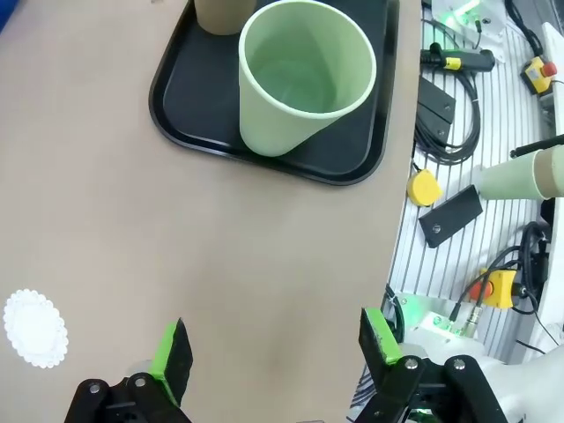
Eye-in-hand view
distance camera to pixel (448, 33):
56.3 cm
closer one (pixel (110, 219), pixel (507, 355)):
pixel (110, 219)
nearest pick (pixel (539, 163), pixel (278, 189)):
pixel (278, 189)
pixel (82, 148) ↔ pixel (448, 33) distance:
72.5 cm
pixel (30, 224) camera depth:
27.2 cm
depth of pixel (82, 148):
28.8 cm
